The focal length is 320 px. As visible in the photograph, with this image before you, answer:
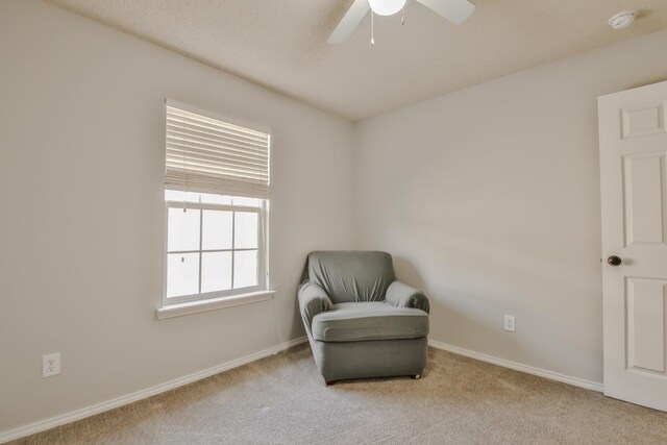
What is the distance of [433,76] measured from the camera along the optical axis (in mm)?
2533

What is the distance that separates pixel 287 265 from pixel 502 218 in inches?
73.5

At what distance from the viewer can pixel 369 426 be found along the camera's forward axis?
5.60 feet

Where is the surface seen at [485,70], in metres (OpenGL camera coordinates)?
(1.17, 1.17, -2.43)

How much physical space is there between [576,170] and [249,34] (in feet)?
7.80

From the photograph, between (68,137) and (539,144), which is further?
(539,144)

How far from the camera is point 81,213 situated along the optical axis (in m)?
1.81

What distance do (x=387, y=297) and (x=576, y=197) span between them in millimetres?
1595

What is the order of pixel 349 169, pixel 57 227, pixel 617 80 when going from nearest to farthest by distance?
pixel 57 227 < pixel 617 80 < pixel 349 169

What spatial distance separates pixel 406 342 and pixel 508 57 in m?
2.15

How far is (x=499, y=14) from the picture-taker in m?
1.81

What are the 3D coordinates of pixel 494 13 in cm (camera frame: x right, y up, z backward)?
(92, 119, -180)

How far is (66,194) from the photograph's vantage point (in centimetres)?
176

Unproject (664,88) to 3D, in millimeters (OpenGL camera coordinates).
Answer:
(1919, 780, -1833)

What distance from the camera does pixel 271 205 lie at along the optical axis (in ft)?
9.09

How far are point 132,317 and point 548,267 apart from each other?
2869 millimetres

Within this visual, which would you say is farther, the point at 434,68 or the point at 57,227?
the point at 434,68

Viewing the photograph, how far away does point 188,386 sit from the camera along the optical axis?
2.17 meters

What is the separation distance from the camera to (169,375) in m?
2.13

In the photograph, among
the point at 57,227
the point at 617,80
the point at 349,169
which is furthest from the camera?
the point at 349,169

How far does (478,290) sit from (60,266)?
289 cm

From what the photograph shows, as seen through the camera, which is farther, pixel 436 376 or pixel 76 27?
pixel 436 376

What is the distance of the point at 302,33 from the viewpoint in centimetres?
197
